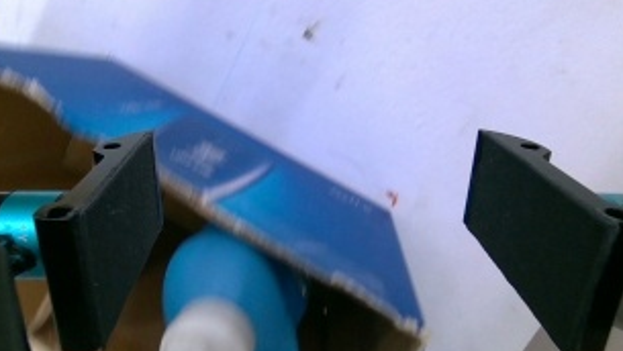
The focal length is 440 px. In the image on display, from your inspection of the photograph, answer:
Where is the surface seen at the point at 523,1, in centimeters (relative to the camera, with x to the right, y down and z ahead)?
(14.3, -11.9, 30.5)

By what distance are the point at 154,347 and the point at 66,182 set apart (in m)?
0.165

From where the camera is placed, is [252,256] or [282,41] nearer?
[252,256]

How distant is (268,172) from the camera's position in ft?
0.873

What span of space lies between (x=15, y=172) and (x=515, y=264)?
1.008ft

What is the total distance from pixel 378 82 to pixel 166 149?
0.574 ft

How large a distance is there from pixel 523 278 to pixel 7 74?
201mm

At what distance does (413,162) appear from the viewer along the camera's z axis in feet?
1.093

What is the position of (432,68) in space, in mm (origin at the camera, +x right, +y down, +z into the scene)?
(85, -76, 317)

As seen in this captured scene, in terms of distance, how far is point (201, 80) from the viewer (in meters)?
0.327

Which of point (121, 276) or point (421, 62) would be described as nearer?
point (121, 276)

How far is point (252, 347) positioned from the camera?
0.164m

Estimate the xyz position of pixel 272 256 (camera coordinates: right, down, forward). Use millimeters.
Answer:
(-17, 34, 190)

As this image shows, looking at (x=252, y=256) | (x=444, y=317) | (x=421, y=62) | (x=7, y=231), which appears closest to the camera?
(x=7, y=231)

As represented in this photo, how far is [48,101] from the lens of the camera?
176 millimetres

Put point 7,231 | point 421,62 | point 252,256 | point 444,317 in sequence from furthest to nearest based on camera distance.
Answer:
point 444,317 > point 421,62 > point 252,256 > point 7,231

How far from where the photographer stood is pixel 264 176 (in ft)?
0.825

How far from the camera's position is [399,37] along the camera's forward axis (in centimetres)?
31.4

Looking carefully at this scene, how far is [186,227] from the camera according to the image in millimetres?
352

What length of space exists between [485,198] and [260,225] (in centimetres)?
9.8

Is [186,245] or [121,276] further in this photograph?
[186,245]

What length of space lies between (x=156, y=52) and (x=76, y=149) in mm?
101

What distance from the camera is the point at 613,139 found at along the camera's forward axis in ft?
1.062
